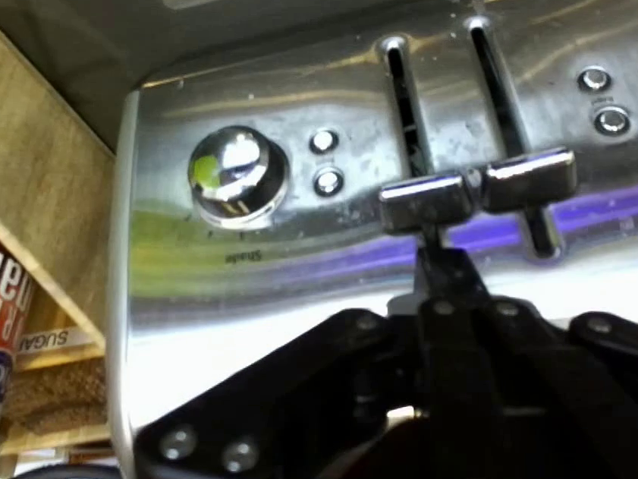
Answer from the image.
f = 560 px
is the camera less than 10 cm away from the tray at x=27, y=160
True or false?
False.
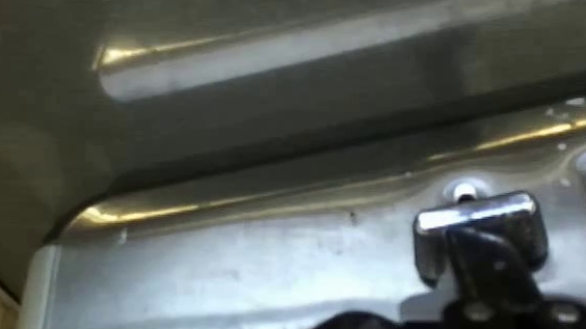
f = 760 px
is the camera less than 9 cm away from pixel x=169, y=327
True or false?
False.
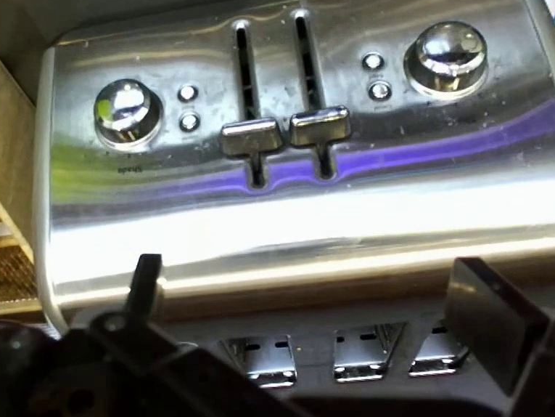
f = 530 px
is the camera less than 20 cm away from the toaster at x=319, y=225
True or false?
False.
